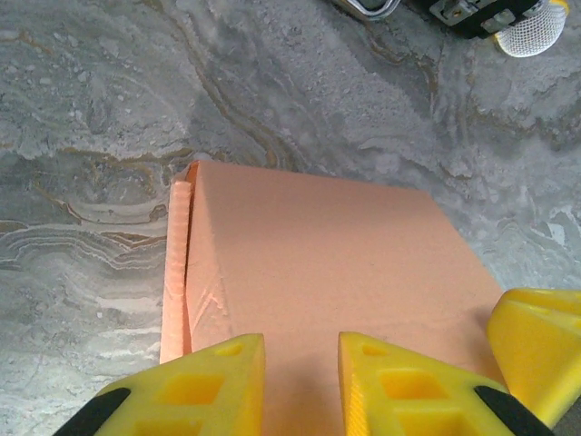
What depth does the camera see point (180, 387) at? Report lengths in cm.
about 7.1cm
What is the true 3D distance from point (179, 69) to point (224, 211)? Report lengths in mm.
about 101mm
